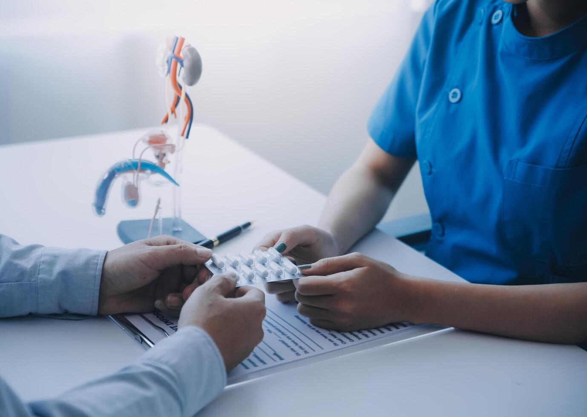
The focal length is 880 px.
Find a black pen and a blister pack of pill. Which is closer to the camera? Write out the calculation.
Black pen: at (225, 235), depth ≈ 105.2 cm
Blister pack of pill: at (254, 266), depth ≈ 89.5 cm
Depths: 89.5 < 105.2
Answer: blister pack of pill
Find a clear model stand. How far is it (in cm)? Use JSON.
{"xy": [161, 150], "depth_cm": 102.3}
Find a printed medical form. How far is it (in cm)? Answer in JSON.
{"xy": [280, 337], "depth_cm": 87.3}
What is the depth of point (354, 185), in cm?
117.0
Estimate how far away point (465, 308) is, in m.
0.901
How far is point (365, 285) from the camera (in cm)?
89.2
